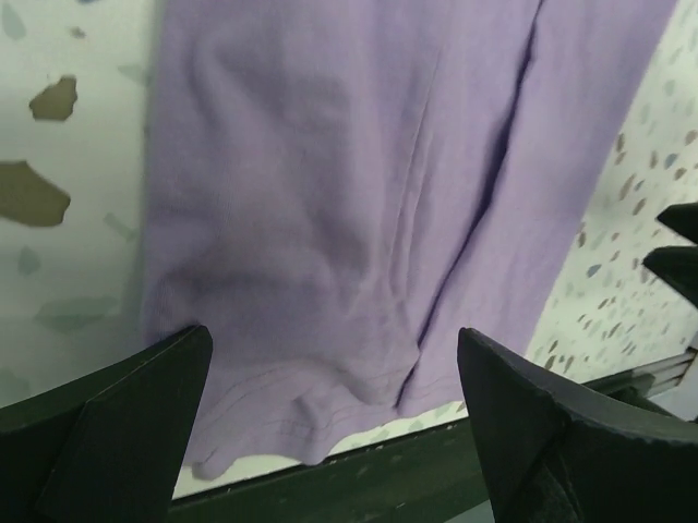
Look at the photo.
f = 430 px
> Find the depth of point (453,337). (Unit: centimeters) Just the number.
24.4
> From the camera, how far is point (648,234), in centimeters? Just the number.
36.4
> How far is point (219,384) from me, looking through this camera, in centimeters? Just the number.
17.0
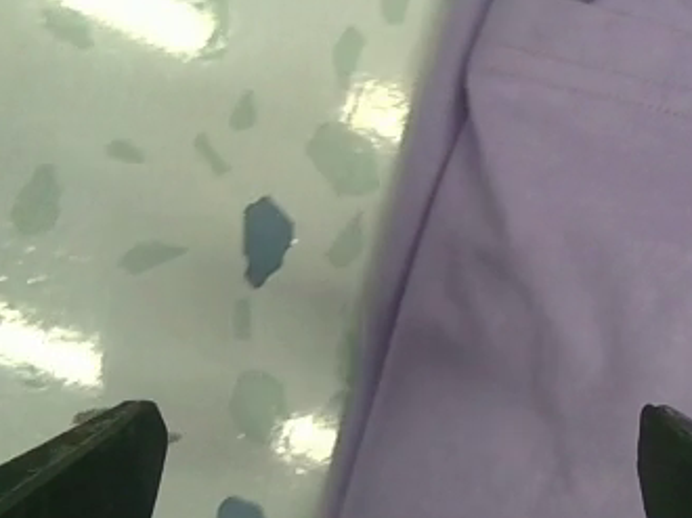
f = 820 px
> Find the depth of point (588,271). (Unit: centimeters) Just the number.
19.5
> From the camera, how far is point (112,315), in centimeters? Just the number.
20.2
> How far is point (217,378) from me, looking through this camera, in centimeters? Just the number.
20.7
